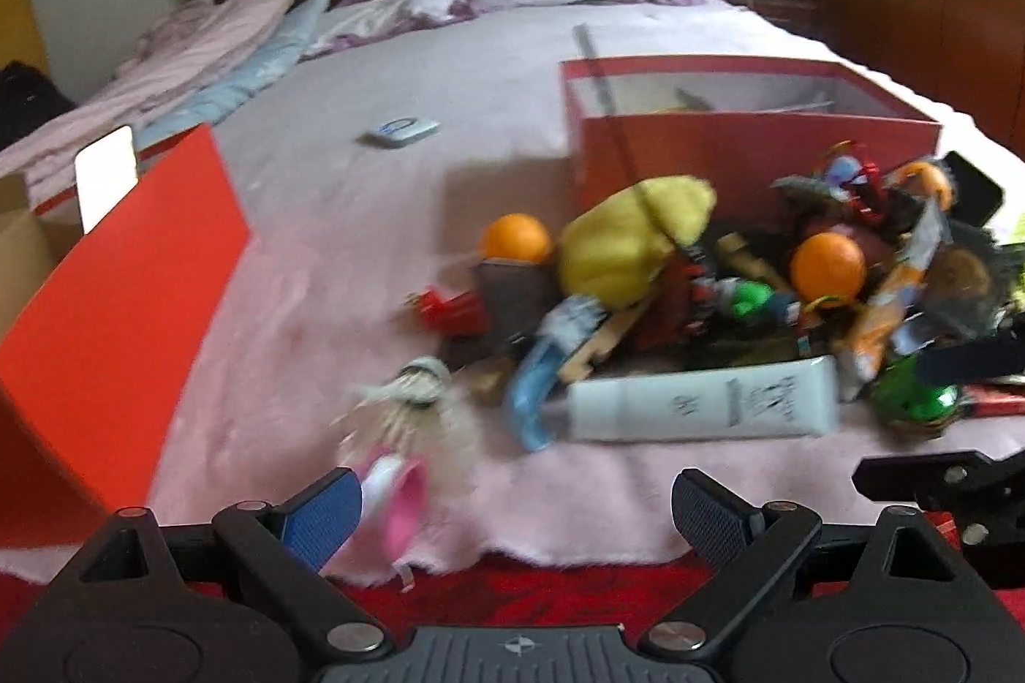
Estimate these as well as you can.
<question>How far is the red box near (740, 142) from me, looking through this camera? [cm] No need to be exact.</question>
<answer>30</answer>
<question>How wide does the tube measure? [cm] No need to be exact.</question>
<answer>3</answer>
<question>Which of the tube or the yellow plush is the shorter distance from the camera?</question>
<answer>tube</answer>
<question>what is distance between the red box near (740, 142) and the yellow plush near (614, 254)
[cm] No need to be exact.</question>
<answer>12</answer>
